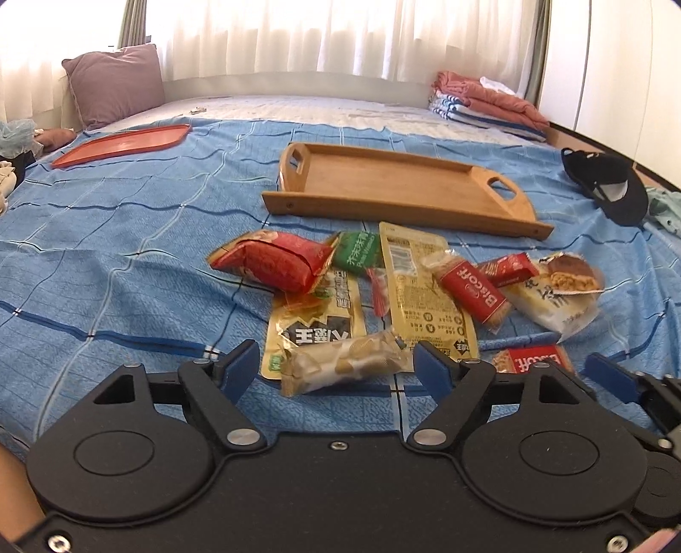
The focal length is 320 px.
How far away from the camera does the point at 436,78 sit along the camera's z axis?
1504mm

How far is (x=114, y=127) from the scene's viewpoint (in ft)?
2.995

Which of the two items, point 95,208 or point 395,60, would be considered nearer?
point 95,208

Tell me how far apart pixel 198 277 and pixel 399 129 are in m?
0.890

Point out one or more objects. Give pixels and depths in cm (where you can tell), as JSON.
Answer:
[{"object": "flat orange tray", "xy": [124, 142], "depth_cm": 63.7}, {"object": "yellow pouch", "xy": [421, 289], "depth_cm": 22.0}, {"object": "purple pillow", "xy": [114, 83], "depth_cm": 97.1}, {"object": "red bag", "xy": [272, 259], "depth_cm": 22.0}, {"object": "empty wooden tray", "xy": [395, 187], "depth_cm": 43.3}, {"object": "black cap", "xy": [608, 184]}]

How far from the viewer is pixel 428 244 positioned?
25.9 centimetres

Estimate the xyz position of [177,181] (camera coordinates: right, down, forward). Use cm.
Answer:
(-23.1, -12.4, 40.1)

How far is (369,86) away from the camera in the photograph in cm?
152.0

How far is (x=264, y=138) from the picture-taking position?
2.043 feet

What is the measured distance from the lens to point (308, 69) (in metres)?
1.442

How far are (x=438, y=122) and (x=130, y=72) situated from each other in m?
1.451

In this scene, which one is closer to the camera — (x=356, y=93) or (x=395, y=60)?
(x=395, y=60)

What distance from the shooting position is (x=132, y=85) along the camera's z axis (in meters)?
1.092

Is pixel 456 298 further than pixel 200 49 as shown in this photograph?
No

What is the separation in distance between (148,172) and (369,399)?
1.605 feet

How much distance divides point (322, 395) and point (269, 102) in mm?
1362

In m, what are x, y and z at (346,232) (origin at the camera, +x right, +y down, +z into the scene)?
(0.007, -0.030, 0.277)

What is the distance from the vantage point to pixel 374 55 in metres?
1.394
